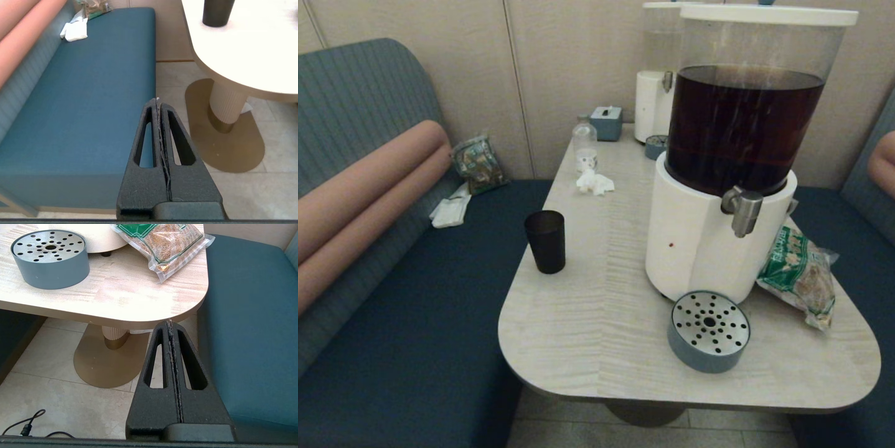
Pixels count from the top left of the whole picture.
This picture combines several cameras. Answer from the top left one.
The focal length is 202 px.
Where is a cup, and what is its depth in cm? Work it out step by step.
Position in the image: (217, 12)
Opposite edges: (203, 13), (230, 13)
Apparent size = 230 - 203 = 27 px
Actual size ≈ 6.1 cm
Distance = focal length * actual size / apparent size = 202 * 6.1 / 27 = 45.6 cm
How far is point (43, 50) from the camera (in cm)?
83.6
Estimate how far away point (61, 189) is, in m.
0.589
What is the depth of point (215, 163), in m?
1.008
